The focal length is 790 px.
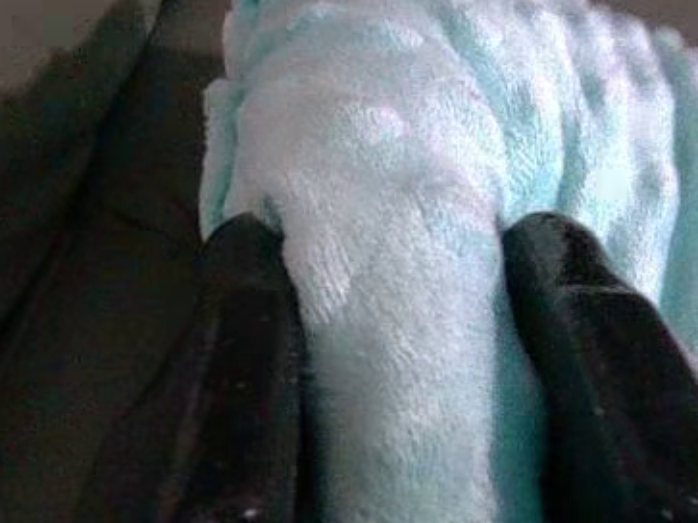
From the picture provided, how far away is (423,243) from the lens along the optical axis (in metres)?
0.079

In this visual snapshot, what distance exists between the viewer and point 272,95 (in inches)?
4.07

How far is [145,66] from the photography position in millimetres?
284

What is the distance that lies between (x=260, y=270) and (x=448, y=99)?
0.039 m

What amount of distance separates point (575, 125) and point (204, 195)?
62mm

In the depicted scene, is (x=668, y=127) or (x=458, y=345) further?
(x=668, y=127)

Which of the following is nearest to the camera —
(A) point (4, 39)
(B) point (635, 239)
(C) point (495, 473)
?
(C) point (495, 473)

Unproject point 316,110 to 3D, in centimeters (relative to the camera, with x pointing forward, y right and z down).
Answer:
(9.3, -0.4, -1.8)

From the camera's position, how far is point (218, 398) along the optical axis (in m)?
0.063

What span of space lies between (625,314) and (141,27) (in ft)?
0.783

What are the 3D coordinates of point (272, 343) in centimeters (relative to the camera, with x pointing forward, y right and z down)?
(6.8, -0.7, 0.7)

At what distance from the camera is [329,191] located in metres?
0.083

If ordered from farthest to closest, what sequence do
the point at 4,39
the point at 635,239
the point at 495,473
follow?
1. the point at 4,39
2. the point at 635,239
3. the point at 495,473

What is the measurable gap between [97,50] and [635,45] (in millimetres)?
167

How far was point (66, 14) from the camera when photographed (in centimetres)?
22.3

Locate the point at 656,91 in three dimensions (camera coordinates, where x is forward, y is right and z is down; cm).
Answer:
(14.4, 5.8, -3.2)

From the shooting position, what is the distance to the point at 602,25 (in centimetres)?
14.7

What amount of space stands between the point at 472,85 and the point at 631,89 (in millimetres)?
46

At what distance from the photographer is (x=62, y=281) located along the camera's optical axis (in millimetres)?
240

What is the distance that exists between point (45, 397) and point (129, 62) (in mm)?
118

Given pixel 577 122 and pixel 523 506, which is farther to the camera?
pixel 577 122

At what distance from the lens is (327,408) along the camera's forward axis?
0.237 ft

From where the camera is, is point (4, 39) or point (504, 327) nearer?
point (504, 327)
